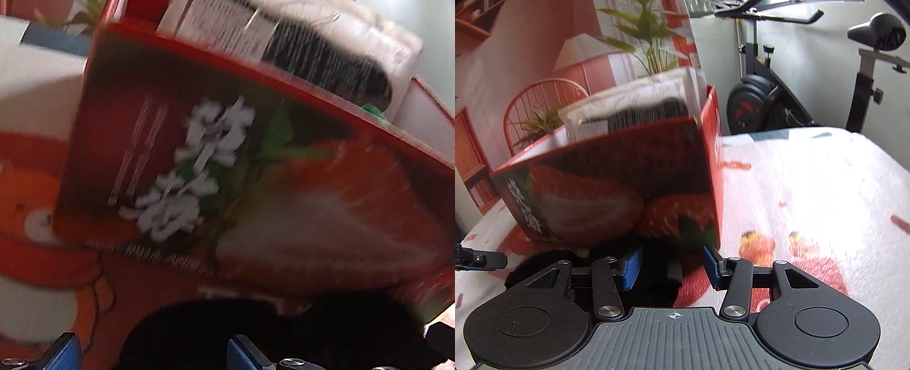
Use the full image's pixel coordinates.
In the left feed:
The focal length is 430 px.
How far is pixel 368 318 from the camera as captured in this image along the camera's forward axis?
0.264m

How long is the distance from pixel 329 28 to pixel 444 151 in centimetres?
14.7

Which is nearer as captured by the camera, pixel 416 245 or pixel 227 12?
pixel 416 245

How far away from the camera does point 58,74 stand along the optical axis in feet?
1.185

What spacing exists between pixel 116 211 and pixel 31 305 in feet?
0.213

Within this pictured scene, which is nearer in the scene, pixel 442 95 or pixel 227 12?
pixel 227 12

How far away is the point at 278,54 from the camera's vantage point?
0.347 m

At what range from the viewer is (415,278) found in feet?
0.900

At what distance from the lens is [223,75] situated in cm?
17.2

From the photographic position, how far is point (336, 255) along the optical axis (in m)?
0.249

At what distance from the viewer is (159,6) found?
0.358 metres

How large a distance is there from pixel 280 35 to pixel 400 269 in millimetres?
206

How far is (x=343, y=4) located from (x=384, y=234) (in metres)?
0.219

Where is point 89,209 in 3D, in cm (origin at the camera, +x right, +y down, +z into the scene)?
(-7.1, 1.2, 21.1)

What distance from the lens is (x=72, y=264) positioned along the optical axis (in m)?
0.217

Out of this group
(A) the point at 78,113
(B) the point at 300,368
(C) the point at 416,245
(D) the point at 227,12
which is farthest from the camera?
(D) the point at 227,12

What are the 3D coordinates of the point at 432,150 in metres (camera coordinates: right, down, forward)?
(0.190, -0.037, 0.362)
